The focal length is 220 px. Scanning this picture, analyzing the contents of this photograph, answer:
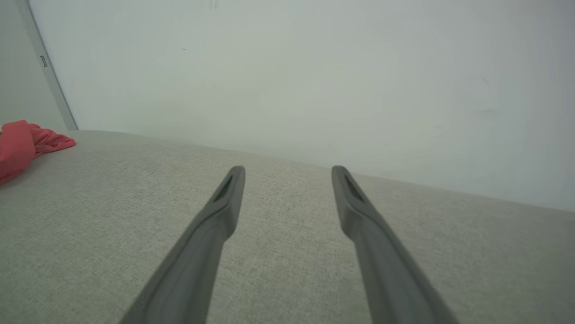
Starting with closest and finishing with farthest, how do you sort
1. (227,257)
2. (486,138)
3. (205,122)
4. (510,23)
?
(227,257) → (510,23) → (486,138) → (205,122)

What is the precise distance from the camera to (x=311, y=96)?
477mm

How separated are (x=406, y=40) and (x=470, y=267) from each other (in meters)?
0.367

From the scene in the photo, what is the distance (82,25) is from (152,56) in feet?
0.915

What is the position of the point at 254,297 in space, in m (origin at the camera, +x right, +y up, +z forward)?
(-0.022, -0.093, 0.146)

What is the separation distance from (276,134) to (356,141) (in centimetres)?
19.0

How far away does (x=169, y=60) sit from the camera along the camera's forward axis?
1.843 ft

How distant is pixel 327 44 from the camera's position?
42.3 centimetres

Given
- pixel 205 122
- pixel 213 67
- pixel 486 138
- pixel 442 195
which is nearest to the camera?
pixel 442 195

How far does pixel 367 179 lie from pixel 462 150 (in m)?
0.266

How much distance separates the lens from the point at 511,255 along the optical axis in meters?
0.181

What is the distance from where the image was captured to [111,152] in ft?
1.190

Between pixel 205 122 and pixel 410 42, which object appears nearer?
pixel 410 42

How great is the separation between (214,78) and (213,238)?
0.540m

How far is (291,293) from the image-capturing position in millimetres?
149

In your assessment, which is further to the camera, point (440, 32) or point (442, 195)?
point (440, 32)

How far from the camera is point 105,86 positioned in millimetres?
689

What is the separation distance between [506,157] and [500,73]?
0.159 m

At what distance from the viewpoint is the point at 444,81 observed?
0.385m

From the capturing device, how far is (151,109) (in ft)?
2.163

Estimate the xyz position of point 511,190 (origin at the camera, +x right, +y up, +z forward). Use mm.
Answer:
(448, -62, 419)

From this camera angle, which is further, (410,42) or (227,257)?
(410,42)

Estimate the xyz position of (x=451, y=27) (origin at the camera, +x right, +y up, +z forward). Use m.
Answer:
(0.270, 0.217, 0.349)
